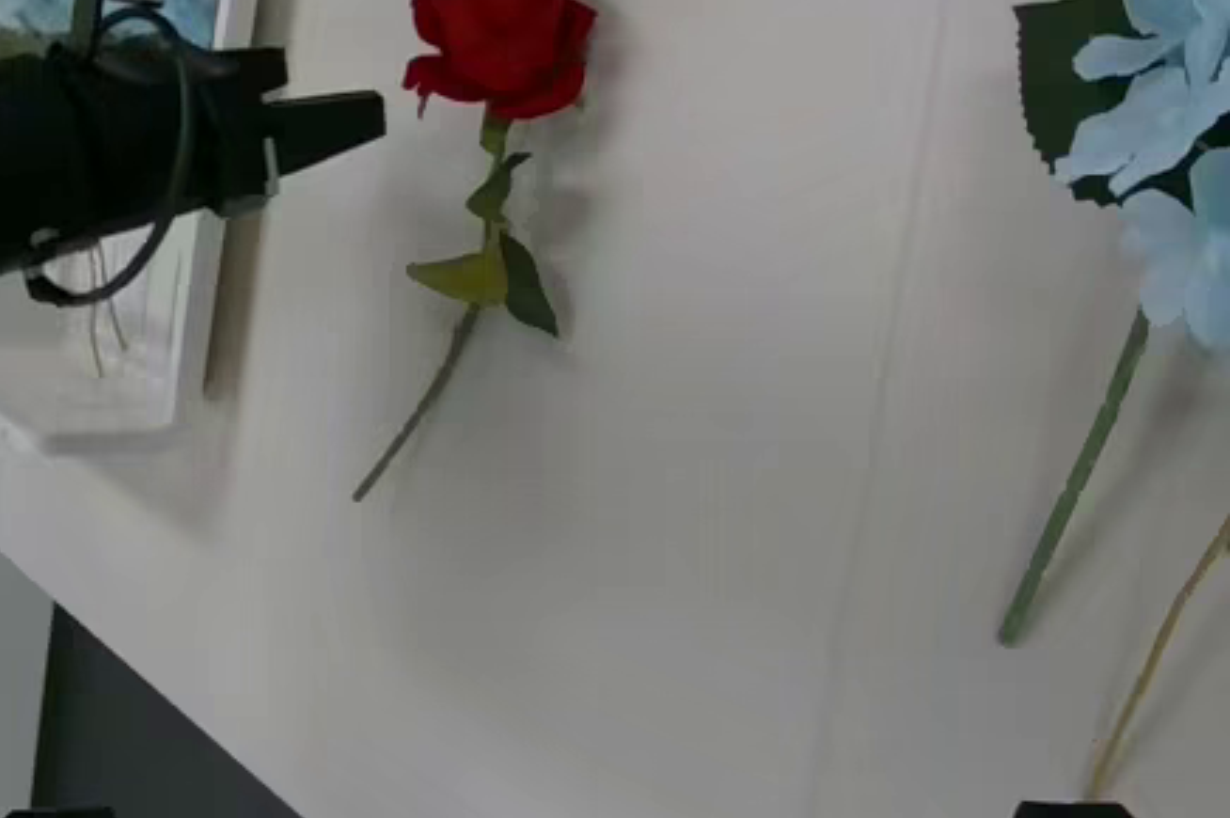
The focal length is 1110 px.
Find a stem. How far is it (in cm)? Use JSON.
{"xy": [1011, 630], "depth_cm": 37.6}
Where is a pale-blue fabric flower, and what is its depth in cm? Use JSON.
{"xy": [1186, 1], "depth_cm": 28.4}
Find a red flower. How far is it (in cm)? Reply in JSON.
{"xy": [512, 35], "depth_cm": 51.6}
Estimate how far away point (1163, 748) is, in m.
0.345
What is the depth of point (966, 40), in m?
0.402
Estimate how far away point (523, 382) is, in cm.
55.1
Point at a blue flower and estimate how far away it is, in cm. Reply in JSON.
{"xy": [1186, 266], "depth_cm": 26.9}
